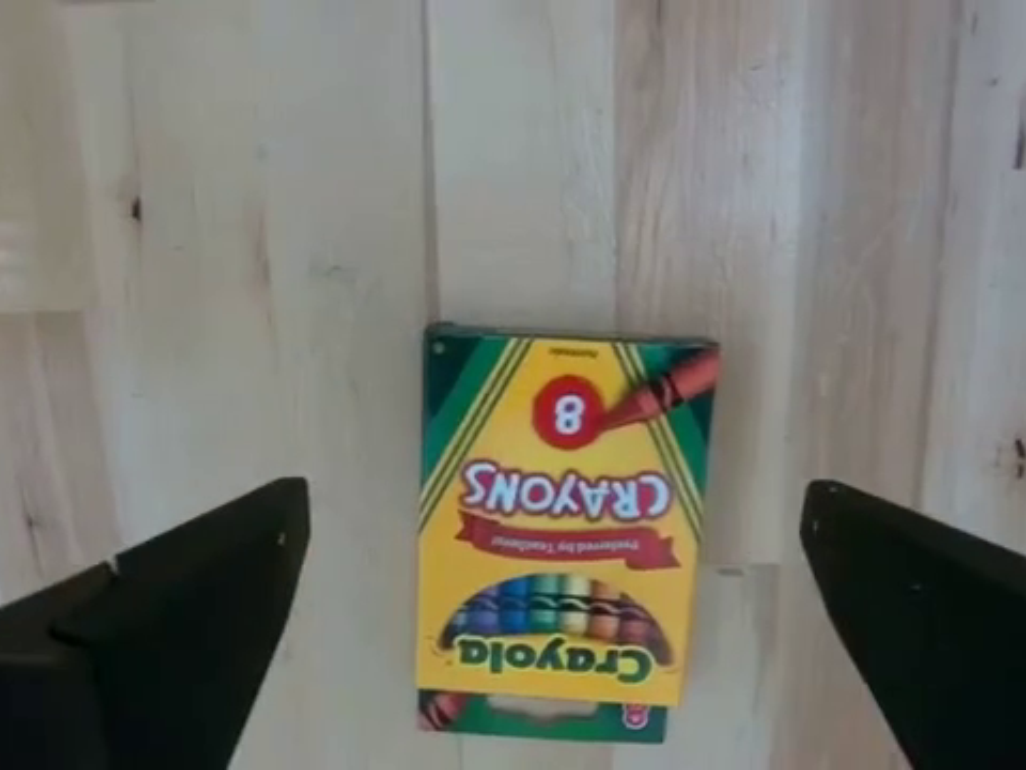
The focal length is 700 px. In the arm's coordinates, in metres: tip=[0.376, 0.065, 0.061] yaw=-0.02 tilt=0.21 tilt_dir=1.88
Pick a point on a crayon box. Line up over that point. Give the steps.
Crayon box: at (565, 416)
Going straight down, the gripper lands at: (555, 423)
Gap right in the image ≈ 0.002 m
Gap up in the image ≈ 0.002 m
Image right, in the arm's axes = (cos(yaw), sin(yaw)) = (cos(-0.02), sin(-0.02)) = (1.000, -0.020)
Image up, in the arm's axes = (-sin(yaw), cos(yaw)) = (0.020, 1.000)
Move = gap right × image right + gap up × image up = 0.002 × (1.000, -0.020) + 0.002 × (0.020, 1.000) = (0.002, 0.002) m
Target = tip + move = (0.376, 0.065) + (0.002, 0.002) = (0.378, 0.067) m
Distance to move = √(0.002² + 0.002²) = 0.003 m
Lined up before moving (within 0.02 m)? 0.003 < 0.02, so yes
